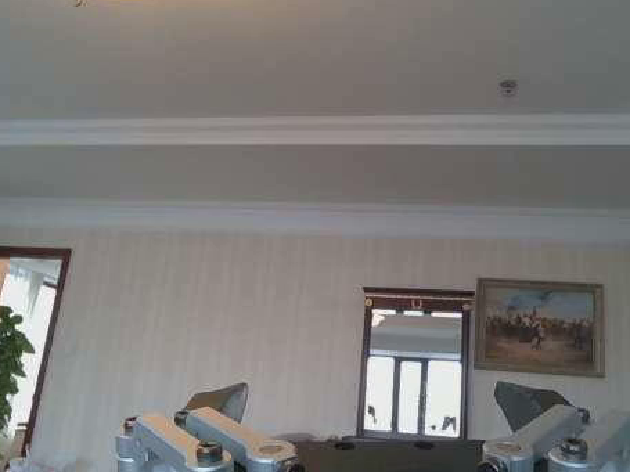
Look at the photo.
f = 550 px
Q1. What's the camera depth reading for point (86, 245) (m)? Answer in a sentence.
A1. It's roughly 4.16 meters from the lens.

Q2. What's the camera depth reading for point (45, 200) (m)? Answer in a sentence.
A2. It's roughly 4.32 meters from the lens.

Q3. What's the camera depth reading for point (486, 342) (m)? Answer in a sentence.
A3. It's roughly 3.38 meters from the lens.

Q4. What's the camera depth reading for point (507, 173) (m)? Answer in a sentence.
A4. It's roughly 3.09 meters from the lens.

